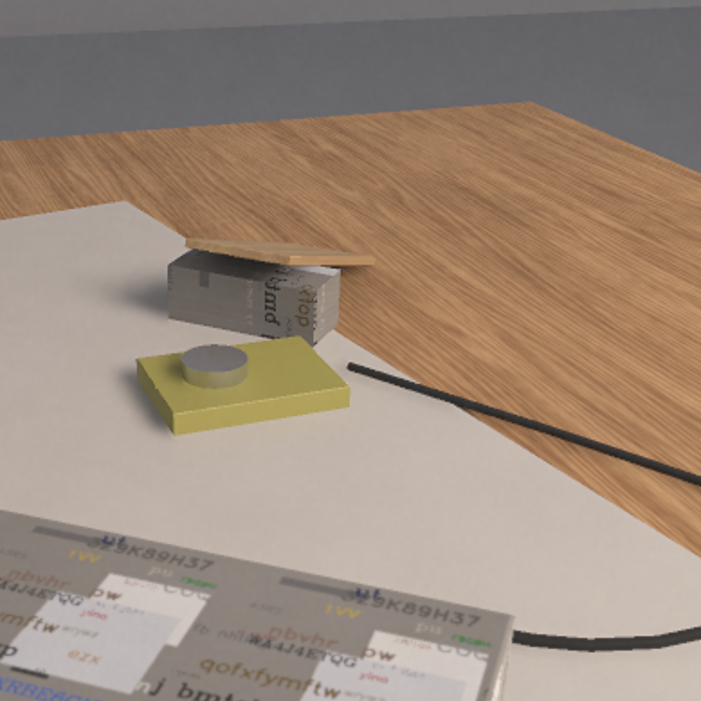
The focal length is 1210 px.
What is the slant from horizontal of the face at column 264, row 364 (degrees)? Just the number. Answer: 0
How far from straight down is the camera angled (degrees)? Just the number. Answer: 66
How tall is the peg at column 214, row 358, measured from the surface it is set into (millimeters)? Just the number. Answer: 8
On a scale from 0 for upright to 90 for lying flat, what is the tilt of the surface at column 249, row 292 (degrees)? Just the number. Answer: 0
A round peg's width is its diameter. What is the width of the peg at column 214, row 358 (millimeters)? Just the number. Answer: 31
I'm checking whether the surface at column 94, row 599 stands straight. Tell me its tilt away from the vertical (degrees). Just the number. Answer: 90
